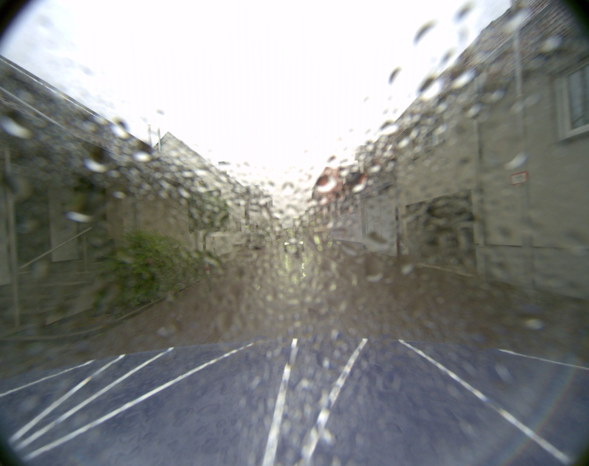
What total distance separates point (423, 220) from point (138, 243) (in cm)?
963

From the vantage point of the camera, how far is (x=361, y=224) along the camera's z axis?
45.4 feet

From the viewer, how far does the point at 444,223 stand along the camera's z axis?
848 centimetres

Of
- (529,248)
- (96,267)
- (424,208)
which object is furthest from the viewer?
(424,208)

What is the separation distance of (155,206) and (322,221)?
68.6ft

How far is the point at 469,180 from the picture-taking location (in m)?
5.39

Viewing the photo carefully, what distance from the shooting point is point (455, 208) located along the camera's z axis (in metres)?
8.42

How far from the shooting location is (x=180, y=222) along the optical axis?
8374 mm

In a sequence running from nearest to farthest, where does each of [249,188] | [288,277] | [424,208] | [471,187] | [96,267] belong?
[96,267], [471,187], [288,277], [424,208], [249,188]

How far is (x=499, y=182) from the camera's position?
15.1 ft

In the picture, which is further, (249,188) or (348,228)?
(249,188)

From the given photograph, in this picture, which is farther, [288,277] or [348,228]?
[348,228]

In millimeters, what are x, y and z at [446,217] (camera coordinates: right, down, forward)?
(6162, -719, 8466)

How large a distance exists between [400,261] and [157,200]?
390 inches

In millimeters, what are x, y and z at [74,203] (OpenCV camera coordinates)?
(-6114, -885, 5709)

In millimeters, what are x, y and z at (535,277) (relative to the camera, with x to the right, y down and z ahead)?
(4288, 756, 3701)

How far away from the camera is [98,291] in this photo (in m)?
4.79

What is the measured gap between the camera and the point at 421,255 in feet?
27.7

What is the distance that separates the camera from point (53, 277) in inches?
189

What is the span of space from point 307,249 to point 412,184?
41.4ft

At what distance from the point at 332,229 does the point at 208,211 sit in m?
14.5

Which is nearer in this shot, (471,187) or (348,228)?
(471,187)

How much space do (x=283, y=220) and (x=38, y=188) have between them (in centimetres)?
5240
